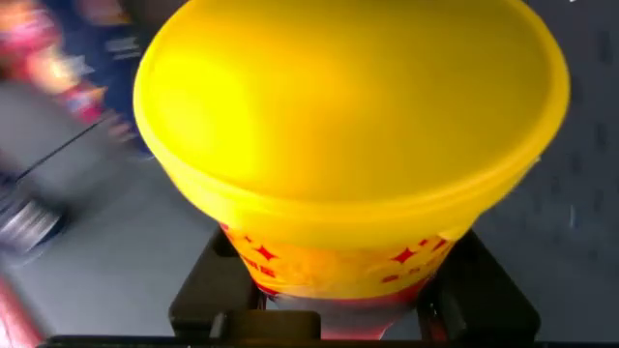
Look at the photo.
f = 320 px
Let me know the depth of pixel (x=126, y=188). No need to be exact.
Approximately 0.33 m.
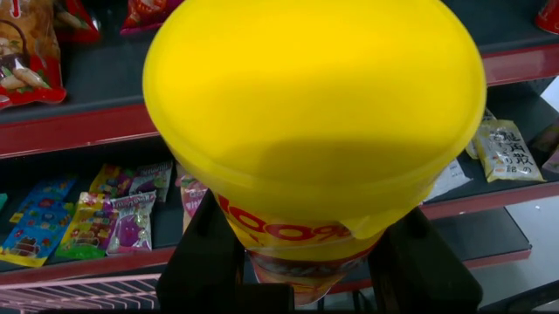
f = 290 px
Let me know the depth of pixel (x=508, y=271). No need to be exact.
Approximately 0.96 m.
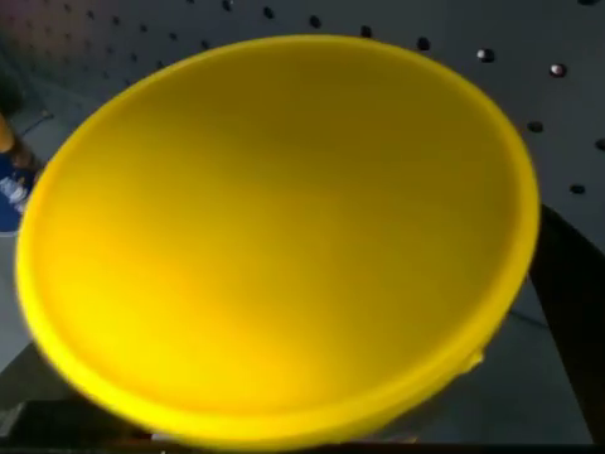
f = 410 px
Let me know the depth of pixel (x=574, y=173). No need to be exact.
Approximately 0.17 m.
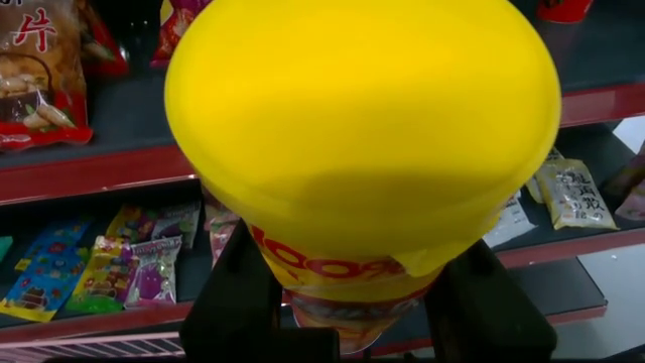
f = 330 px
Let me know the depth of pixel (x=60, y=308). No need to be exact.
Approximately 0.66 m.
